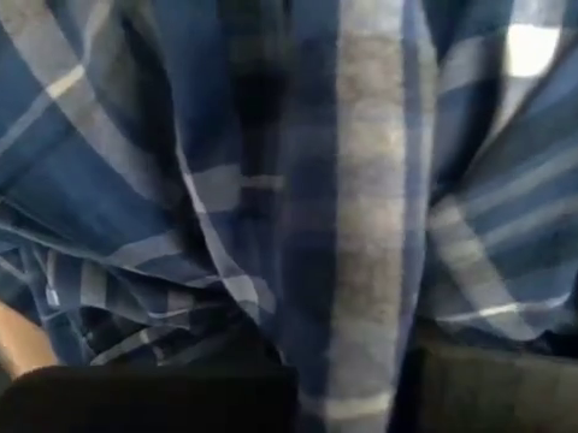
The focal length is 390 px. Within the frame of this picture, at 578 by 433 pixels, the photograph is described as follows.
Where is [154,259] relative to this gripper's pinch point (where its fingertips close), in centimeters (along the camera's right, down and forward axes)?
(-3.3, -1.0, -2.7)

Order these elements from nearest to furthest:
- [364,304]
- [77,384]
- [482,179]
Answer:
[77,384] → [364,304] → [482,179]

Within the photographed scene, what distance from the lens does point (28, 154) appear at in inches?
3.13

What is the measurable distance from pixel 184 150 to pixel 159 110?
0.013 m

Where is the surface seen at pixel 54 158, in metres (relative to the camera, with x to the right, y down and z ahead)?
(-0.049, -0.012, 0.079)

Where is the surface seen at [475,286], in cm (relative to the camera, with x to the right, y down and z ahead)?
(3.8, 1.5, 8.3)

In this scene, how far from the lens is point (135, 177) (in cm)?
7.9

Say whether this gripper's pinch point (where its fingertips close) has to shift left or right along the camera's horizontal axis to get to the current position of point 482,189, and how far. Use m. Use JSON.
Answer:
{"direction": "right", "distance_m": 0.035}

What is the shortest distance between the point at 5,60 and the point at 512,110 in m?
0.101

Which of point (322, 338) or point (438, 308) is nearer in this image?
point (322, 338)

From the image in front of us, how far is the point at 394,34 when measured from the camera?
5.8cm

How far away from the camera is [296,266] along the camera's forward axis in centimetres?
6.1

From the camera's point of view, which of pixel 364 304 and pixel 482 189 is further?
pixel 482 189

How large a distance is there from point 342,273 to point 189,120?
0.122 ft

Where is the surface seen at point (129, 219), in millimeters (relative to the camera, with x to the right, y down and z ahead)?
(-34, 1, 81)

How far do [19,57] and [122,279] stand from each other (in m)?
0.050

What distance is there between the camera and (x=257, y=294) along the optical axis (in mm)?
67

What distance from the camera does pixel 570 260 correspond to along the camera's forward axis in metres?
0.084

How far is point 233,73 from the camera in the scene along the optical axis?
0.066 meters

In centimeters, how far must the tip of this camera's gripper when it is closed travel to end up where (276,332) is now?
4.6

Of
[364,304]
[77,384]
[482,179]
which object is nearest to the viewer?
[77,384]

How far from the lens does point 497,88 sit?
0.078 m

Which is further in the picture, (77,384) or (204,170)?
(204,170)

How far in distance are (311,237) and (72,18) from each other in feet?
0.186

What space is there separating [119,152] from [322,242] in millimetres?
46

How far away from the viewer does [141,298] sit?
8.4 cm
